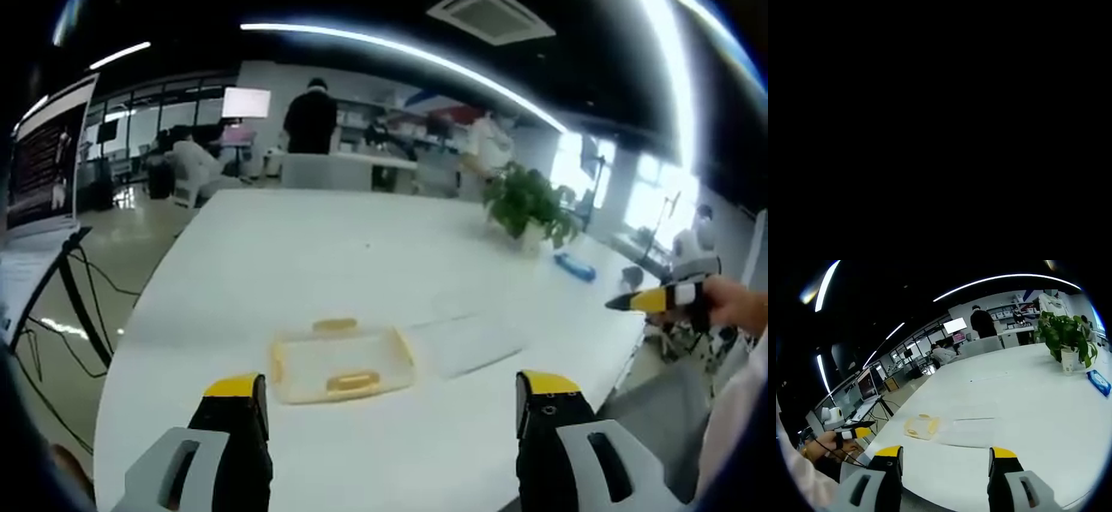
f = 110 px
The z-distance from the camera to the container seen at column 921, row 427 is 446 millimetres.
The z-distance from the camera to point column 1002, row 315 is 3030 millimetres.
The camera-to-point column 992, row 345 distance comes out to 968 millimetres.
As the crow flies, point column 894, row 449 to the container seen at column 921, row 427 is 370 millimetres.
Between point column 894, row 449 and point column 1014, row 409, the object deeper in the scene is point column 1014, row 409.
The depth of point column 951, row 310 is 3612 millimetres.
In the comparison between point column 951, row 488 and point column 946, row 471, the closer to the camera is point column 951, row 488.
